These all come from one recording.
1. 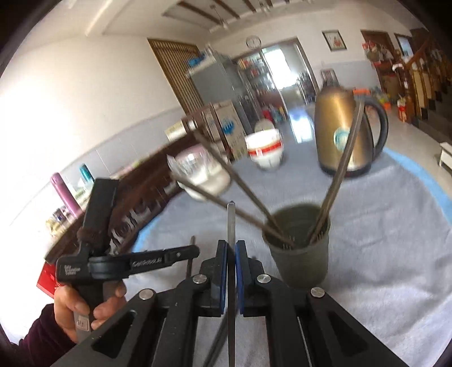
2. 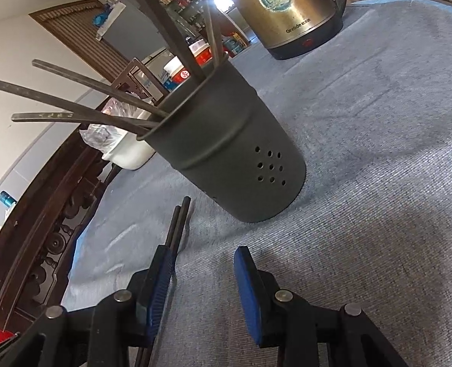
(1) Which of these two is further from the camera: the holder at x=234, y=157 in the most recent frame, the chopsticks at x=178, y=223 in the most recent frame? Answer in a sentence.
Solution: The chopsticks, it's more distant.
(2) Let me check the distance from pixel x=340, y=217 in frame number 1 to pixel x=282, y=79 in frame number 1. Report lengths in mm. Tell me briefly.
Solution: 4666 mm
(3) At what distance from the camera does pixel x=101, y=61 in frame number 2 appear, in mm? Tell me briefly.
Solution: Looks like 2178 mm.
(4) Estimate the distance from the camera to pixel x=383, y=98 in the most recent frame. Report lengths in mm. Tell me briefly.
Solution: Looks like 152 mm.
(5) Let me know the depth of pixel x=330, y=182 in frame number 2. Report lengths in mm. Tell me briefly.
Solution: Estimated at 146 mm.
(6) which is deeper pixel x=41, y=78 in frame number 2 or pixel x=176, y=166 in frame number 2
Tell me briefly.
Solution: Pixel x=41, y=78 in frame number 2, by depth.
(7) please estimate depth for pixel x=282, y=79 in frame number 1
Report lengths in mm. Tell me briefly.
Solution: 3526 mm from the camera.
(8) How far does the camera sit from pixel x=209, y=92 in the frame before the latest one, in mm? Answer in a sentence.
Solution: I'd say 2543 mm.
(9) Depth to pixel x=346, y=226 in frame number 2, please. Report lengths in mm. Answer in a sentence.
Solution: It's about 118 mm away.
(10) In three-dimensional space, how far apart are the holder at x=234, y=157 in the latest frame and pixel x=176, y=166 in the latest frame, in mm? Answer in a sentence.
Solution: That's roughly 37 mm.
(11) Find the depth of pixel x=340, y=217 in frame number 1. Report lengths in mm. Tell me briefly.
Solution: Close to 262 mm.
